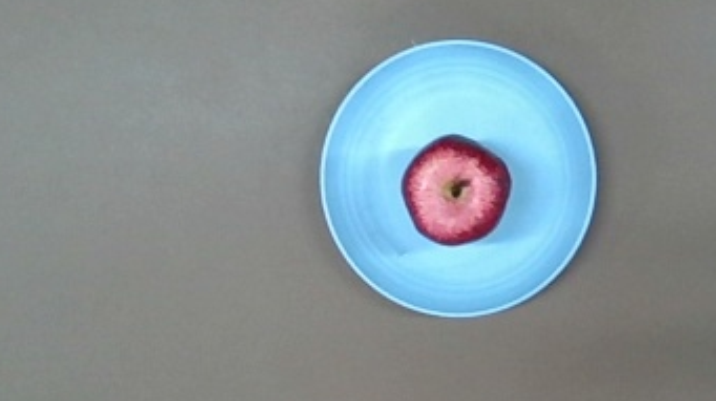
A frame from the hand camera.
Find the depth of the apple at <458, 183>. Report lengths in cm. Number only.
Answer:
53.1
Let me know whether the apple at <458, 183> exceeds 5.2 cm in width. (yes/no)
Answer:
yes
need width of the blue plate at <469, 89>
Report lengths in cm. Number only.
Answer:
19.8
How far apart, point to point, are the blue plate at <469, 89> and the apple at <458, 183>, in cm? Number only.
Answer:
9.9
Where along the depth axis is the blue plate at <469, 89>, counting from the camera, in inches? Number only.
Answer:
23.4
